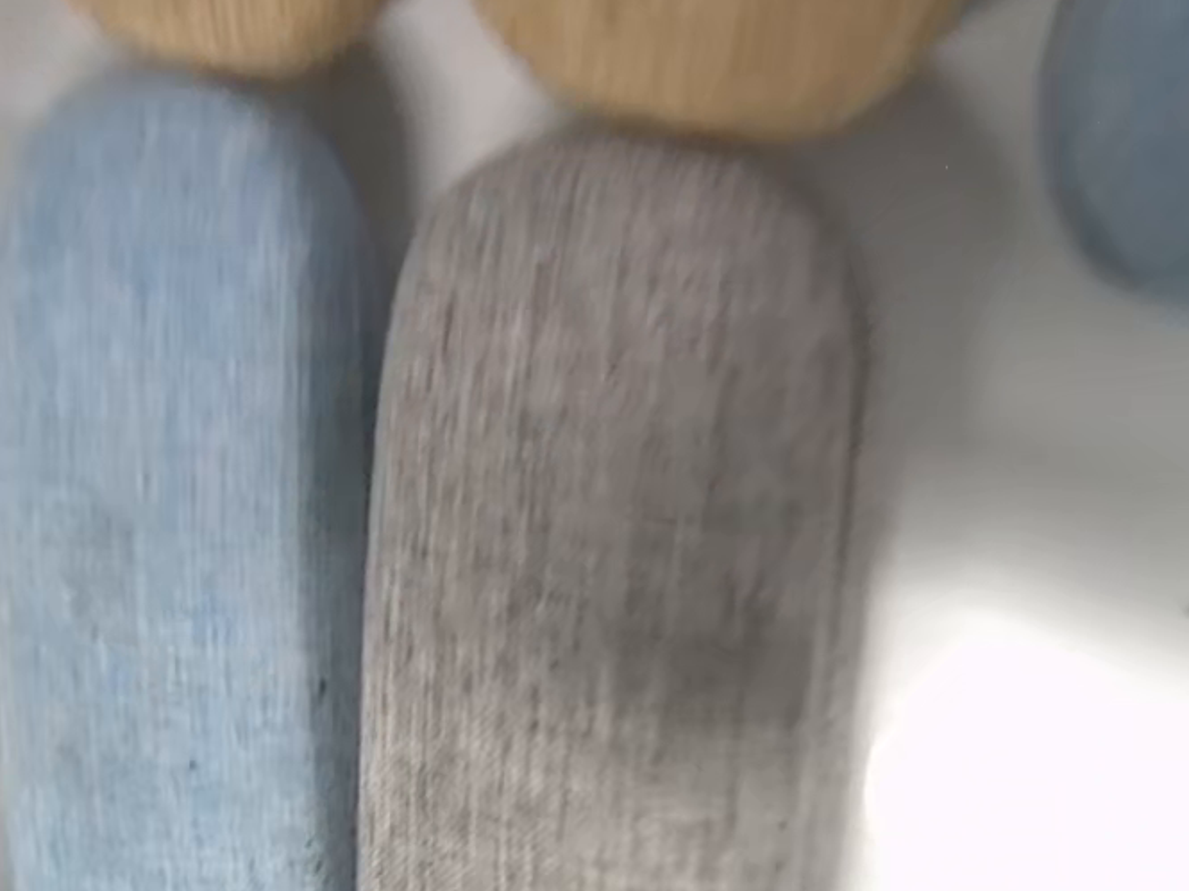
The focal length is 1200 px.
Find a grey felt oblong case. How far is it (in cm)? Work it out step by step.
Location: (601, 687)
Edges: (361, 749), (857, 779)
Apparent size = sqrt((857 - 361)^2 + (779 - 749)^2) = 497 px
True size ≈ 6.3 cm
Depth = focal length * true size / apparent size = 1200 * 6.3 / 497 = 15.2 cm
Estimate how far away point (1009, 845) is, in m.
0.16
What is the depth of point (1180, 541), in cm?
14.6
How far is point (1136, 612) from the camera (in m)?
0.15
